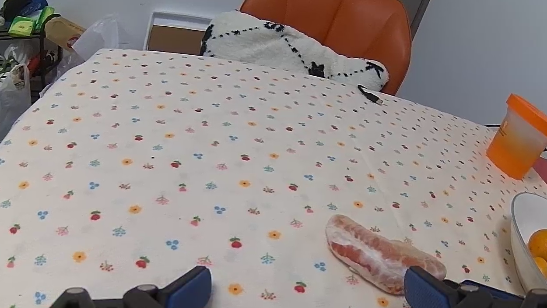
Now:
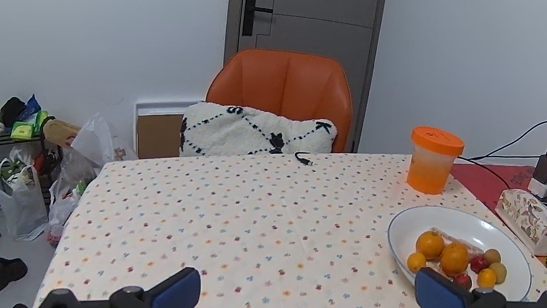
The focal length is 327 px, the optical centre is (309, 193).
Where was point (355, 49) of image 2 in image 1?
[404, 4]
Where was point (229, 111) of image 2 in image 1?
[268, 26]
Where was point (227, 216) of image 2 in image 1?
[274, 146]
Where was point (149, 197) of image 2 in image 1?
[152, 98]
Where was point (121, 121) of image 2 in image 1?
[134, 27]
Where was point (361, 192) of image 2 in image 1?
[446, 155]
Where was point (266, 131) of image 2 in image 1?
[306, 58]
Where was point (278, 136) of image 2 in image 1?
[320, 67]
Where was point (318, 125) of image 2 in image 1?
[368, 65]
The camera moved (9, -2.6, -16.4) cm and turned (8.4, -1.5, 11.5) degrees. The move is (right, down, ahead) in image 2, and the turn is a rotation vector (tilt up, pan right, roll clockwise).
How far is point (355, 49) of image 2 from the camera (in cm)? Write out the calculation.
Match in image 1: (404, 4)
Lens distortion: too large to triangulate
Estimated depth ≈ 179.2 cm
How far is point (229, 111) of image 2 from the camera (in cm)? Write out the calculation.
Match in image 1: (268, 26)
Lens distortion: too large to triangulate
Estimated depth ≈ 93.7 cm
